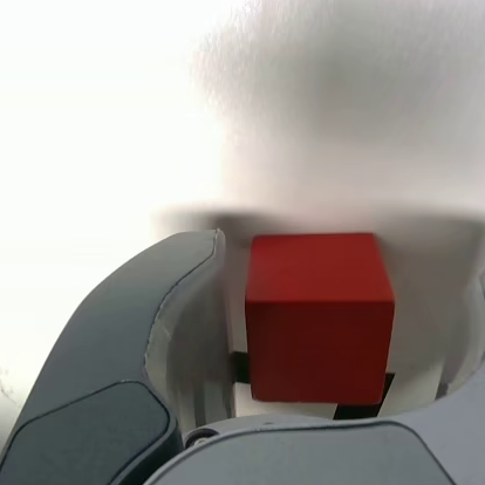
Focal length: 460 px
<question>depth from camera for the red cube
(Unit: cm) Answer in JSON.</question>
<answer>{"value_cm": 12.0}</answer>
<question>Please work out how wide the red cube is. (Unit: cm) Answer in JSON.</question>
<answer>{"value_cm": 3.8}</answer>
